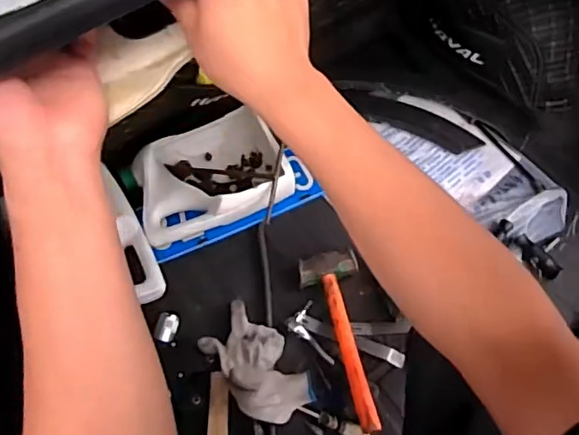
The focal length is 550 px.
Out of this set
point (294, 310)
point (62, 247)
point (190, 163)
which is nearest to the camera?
point (62, 247)

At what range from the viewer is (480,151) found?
113.4cm

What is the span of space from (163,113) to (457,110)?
61.8cm

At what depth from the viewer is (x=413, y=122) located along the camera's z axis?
117.4 centimetres

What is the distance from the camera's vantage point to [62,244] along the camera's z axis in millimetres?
331

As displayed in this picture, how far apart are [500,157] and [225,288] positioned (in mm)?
621

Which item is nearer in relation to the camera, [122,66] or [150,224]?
[122,66]

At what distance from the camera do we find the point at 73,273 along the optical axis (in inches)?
12.97

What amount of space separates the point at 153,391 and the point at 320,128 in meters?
0.19

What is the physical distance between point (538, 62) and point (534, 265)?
40.3 centimetres

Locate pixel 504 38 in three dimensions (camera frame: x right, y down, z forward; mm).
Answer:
(438, -366, 1085)

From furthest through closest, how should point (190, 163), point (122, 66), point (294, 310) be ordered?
point (190, 163), point (294, 310), point (122, 66)

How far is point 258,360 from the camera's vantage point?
36.82 inches

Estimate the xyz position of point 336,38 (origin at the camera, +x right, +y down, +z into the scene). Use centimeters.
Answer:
(11.0, -41.7, 126.1)

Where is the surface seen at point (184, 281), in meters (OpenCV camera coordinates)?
(-0.193, 0.116, 1.038)

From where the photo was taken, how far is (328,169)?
0.35m

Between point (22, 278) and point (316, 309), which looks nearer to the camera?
point (22, 278)

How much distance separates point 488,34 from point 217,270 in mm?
728

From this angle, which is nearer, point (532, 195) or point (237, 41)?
point (237, 41)

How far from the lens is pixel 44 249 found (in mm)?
334

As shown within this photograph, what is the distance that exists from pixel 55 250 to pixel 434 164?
0.94 metres

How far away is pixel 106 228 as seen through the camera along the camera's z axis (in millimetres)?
349

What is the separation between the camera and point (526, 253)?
3.414 ft
